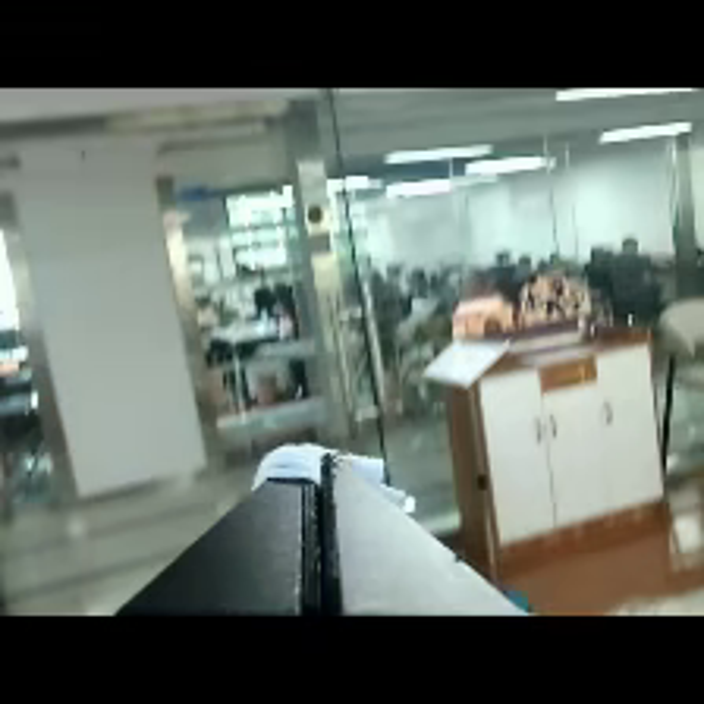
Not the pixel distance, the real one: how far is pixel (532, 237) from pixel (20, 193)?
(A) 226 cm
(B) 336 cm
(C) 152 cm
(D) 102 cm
(A)
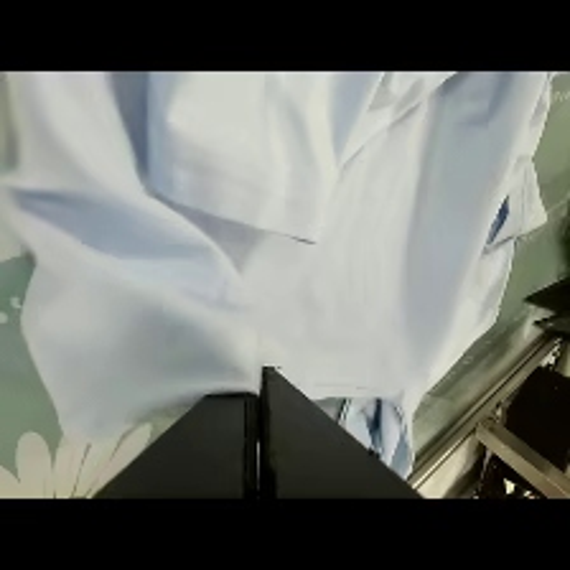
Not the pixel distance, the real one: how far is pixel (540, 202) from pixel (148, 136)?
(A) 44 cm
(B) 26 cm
(A)
